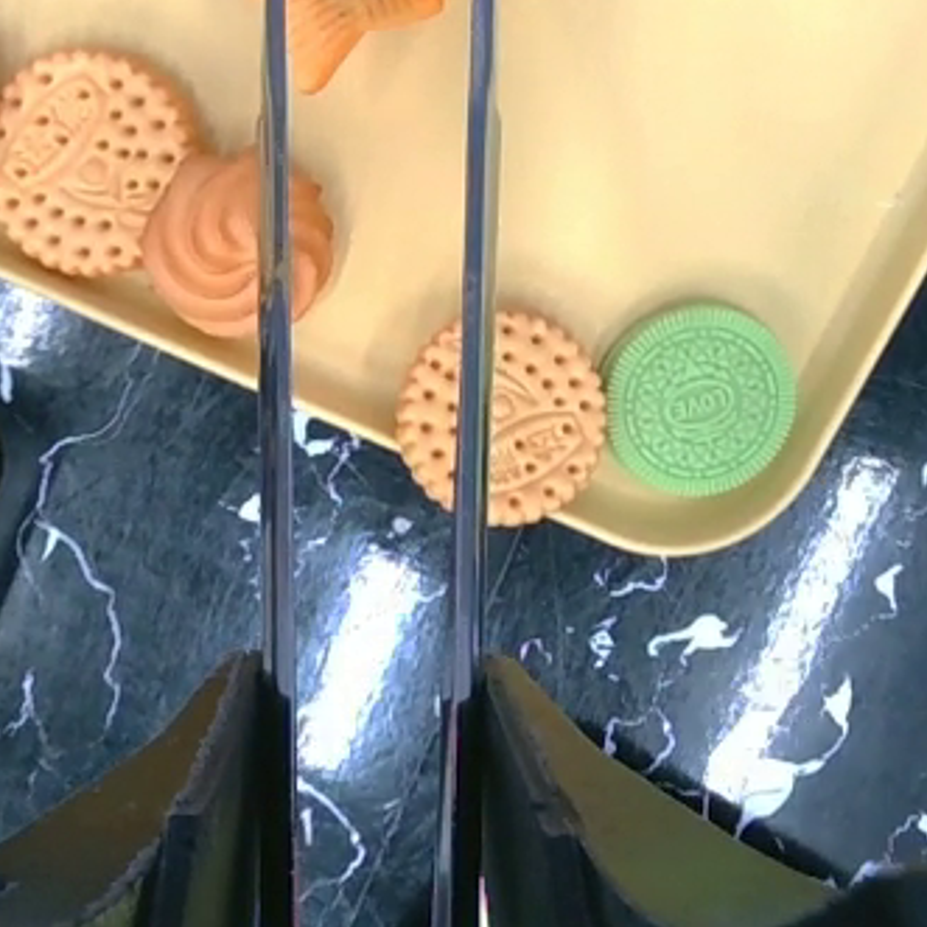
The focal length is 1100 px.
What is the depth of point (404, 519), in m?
0.27
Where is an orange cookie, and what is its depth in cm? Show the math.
Position in the image: (96, 133)
Opposite edges: (33, 257), (127, 59)
Span in pixels = √((127 - 33)² + (257 - 59)²) = 219 px
True span ≈ 4.7 cm
Distance = focal length · true span / span in pixels = 1100 · 4.7 / 219 = 23.6 cm
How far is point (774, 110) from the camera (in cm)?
24.0
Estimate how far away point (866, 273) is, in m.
0.25
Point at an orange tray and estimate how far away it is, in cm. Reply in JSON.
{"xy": [774, 54], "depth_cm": 23.7}
